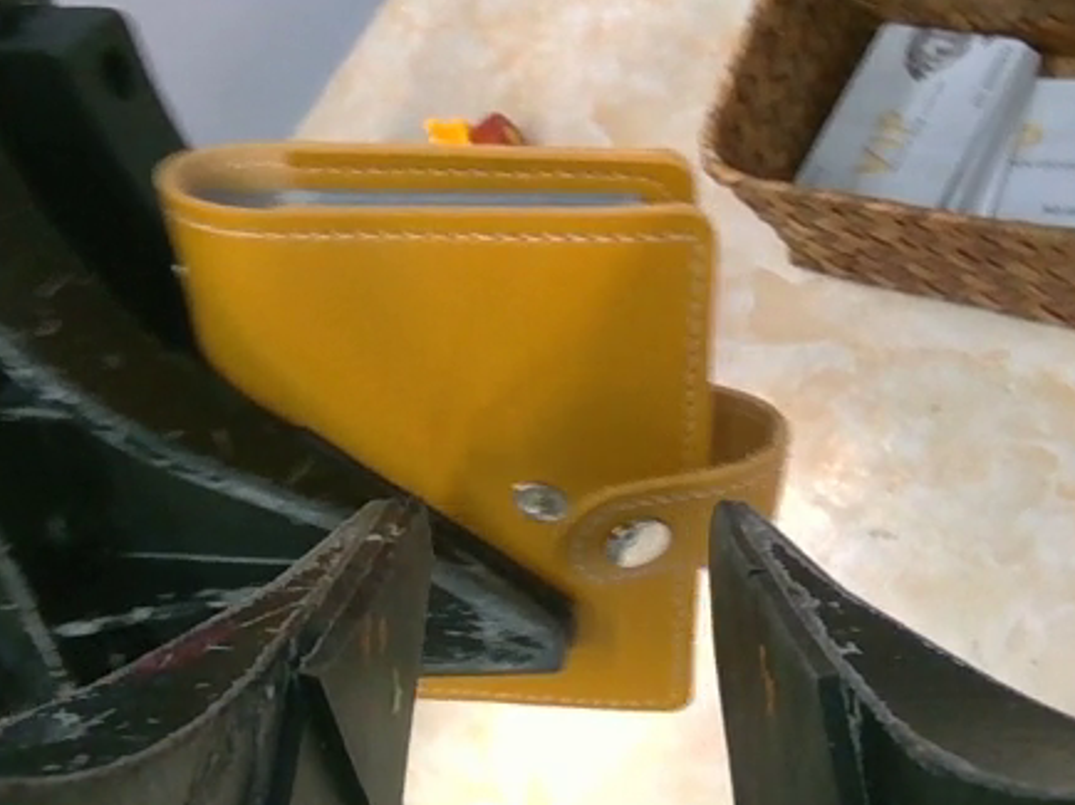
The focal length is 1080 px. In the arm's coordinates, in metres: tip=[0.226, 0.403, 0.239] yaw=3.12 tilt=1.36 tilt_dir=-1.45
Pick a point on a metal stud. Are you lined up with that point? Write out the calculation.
Metal stud: pixel (642, 541)
Where the gripper would land if lowered vertically: (641, 560)
Gap right in the image ≈ 0.001 m
Gap up in the image ≈ 0.003 m
Image right, in the arm's axes = (cos(yaw), sin(yaw)) = (cos(3.12), sin(3.12)) = (-1.000, 0.022)
Image up, in the arm's axes = (-sin(yaw), cos(yaw)) = (-0.022, -1.000)
Move = gap right × image right + gap up × image up = 0.001 × (-1.000, 0.022) + 0.003 × (-0.022, -1.000) = (-0.001, -0.003) m
Target = tip + move = (0.226, 0.403) + (-0.001, -0.003) = (0.225, 0.400) m
Distance to move = √((-0.001)² + (-0.003)²) = 0.003 m
Lined up (within 0.02 m)? 0.003 < 0.02, so yes
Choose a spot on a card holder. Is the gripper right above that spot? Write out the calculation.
Card holder: pixel (452, 293)
Where the gripper would land if lowered vertically: (641, 560)
Gap right in the image ≈ -0.002 m
Gap up in the image ≈ 0.026 m
Image right, in the arm's axes = (cos(yaw), sin(yaw)) = (cos(3.12), sin(3.12)) = (-1.000, 0.022)
Image up, in the arm's axes = (-sin(yaw), cos(yaw)) = (-0.022, -1.000)
Move = gap right × image right + gap up × image up = -0.002 × (-1.000, 0.022) + 0.026 × (-0.022, -1.000) = (0.001, -0.026) m
Target = tip + move = (0.226, 0.403) + (0.001, -0.026) = (0.227, 0.377) m
Distance to move = √(0.001² + (-0.026)²) = 0.026 m
Lined up (within 0.02 m)? 0.026 ≥ 0.02, so no
